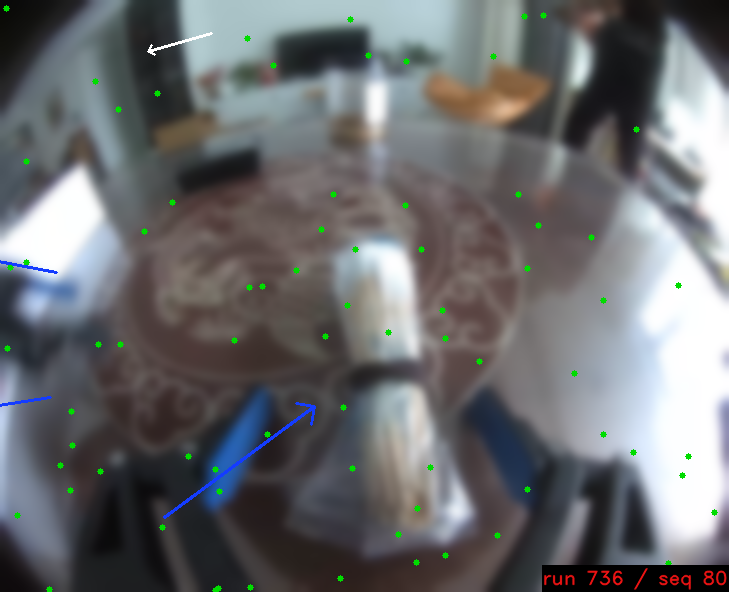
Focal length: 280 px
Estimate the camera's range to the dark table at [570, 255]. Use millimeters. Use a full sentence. In this image, the depth of the dark table at [570, 255] is roughly 183 millimetres.
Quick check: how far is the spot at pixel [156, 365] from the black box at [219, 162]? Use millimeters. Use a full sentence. In the real scene, the spot at pixel [156, 365] and the black box at [219, 162] are separated by 223 millimetres, point to point.
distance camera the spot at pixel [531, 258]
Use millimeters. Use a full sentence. The camera sees the spot at pixel [531, 258] at a depth of 178 millimetres.
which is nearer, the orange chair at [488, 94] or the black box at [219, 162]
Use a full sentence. The orange chair at [488, 94] and the black box at [219, 162] differ in depth, and the closer of them is the black box.
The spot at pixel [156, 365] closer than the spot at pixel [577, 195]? yes
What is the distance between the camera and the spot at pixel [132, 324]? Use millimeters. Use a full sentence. The spot at pixel [132, 324] sits 146 millimetres from the camera.
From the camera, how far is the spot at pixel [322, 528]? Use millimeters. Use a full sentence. By my estimate, the spot at pixel [322, 528] is 80 millimetres from the camera.
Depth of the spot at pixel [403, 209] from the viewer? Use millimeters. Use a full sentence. The range from the camera to the spot at pixel [403, 209] is 210 millimetres.
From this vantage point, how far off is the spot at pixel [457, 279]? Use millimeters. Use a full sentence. The depth at the spot at pixel [457, 279] is 164 millimetres.
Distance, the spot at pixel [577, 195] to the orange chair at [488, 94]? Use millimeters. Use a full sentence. Taking depth into account, the spot at pixel [577, 195] and the orange chair at [488, 94] are 1583 millimetres apart.
